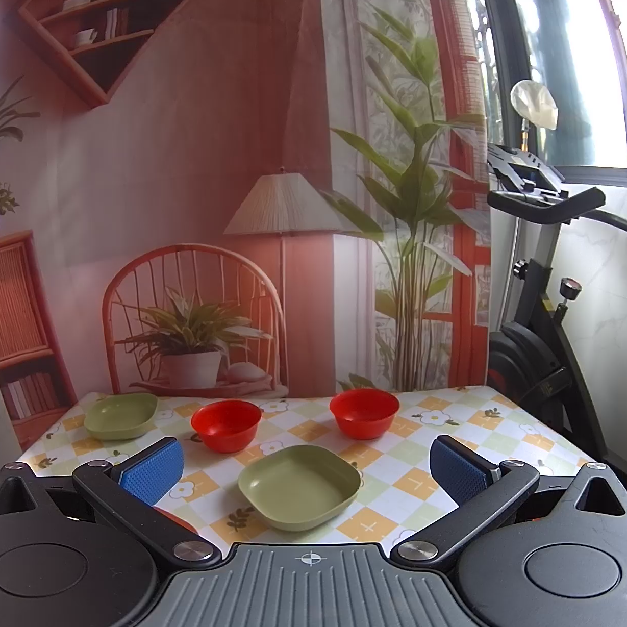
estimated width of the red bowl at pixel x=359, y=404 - 10.9 cm
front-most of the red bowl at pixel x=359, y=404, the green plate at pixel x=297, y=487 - the green plate
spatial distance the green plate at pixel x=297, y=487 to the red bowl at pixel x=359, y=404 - 22.1 cm
